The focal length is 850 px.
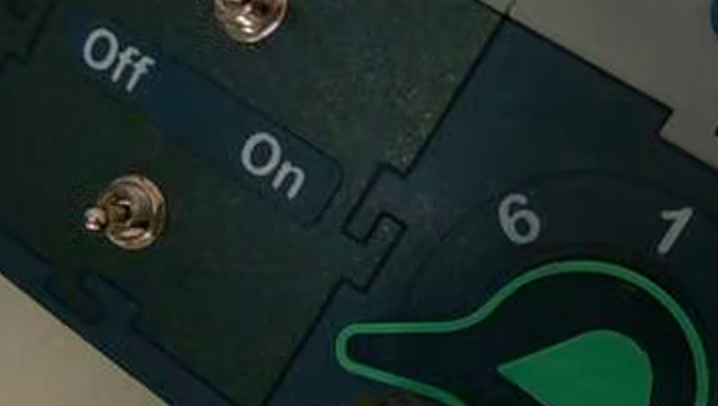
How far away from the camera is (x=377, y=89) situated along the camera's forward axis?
0.18 metres

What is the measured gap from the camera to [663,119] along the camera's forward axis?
0.16 metres

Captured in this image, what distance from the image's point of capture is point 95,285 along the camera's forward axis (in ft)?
0.64

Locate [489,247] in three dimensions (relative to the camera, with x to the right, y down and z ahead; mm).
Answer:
(26, 9, 170)

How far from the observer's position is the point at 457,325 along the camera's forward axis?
0.16 metres

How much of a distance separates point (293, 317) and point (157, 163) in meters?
0.05

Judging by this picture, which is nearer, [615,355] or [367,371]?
[615,355]

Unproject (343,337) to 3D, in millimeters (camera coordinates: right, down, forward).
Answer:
(-3, 28, 175)

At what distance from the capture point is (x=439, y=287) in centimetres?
17.3

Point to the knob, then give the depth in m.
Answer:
(589, 381), 0.144 m

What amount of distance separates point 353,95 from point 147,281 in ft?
0.21

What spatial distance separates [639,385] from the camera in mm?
142

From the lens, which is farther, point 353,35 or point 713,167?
point 353,35

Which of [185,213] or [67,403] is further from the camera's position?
[67,403]

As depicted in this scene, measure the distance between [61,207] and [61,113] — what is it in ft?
0.07

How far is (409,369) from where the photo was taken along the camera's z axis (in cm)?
16.9

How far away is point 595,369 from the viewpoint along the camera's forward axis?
5.65 inches

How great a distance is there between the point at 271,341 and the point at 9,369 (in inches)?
6.27
